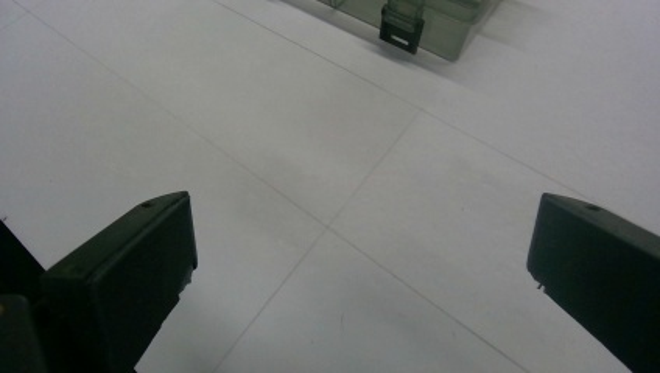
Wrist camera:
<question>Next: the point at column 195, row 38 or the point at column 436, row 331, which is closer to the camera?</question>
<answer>The point at column 436, row 331.</answer>
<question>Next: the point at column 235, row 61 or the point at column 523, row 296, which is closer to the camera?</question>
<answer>The point at column 523, row 296.</answer>
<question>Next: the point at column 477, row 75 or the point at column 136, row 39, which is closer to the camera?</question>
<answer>The point at column 477, row 75.</answer>
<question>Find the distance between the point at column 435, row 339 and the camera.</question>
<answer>15.5 centimeters.</answer>
